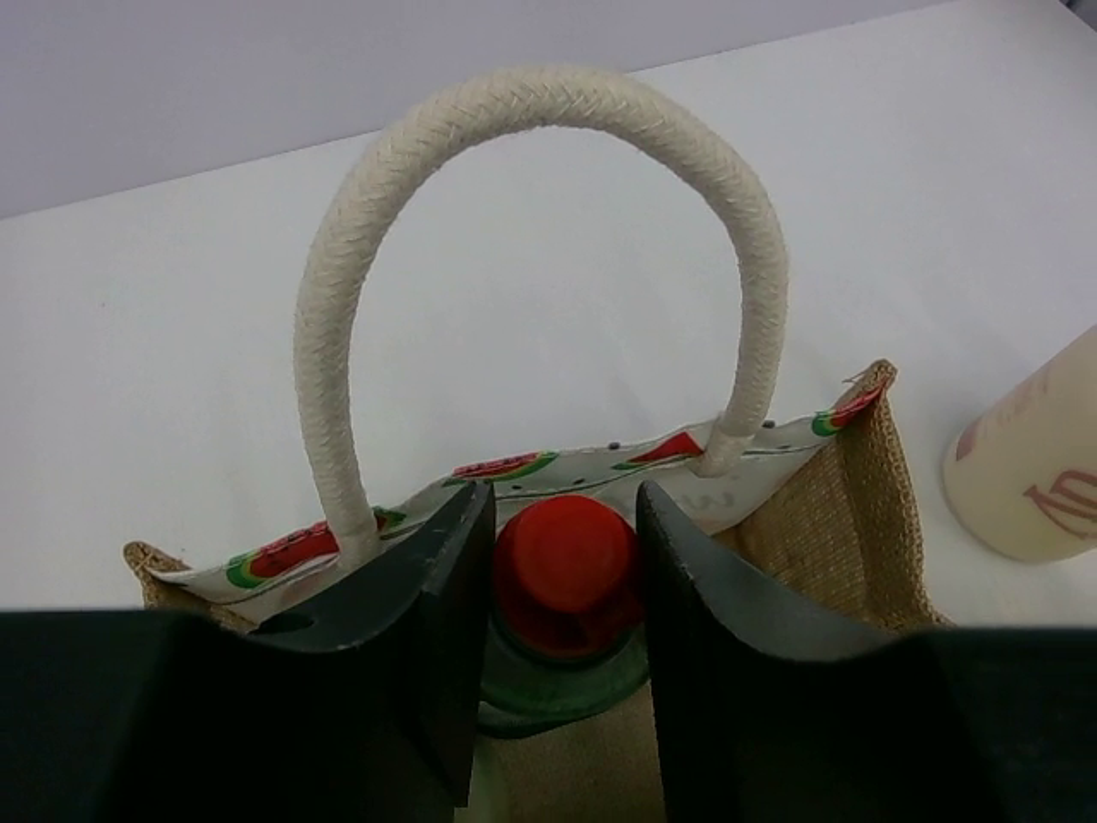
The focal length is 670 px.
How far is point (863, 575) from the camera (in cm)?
19.5
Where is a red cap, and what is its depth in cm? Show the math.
Location: (569, 552)
Endpoints: (561, 496), (571, 657)
Apparent size = sqrt((571 - 561)^2 + (657 - 496)^2) = 161 px
Actual size: about 3.1 cm
Distance from the camera = focal length * actual size / apparent size = 670 * 3.1 / 161 = 12.9 cm
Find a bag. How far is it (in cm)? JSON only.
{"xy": [809, 496], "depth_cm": 23.0}
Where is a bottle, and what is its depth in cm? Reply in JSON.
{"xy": [566, 652], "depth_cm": 12.9}
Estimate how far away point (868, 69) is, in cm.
50.4
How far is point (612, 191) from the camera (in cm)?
44.0
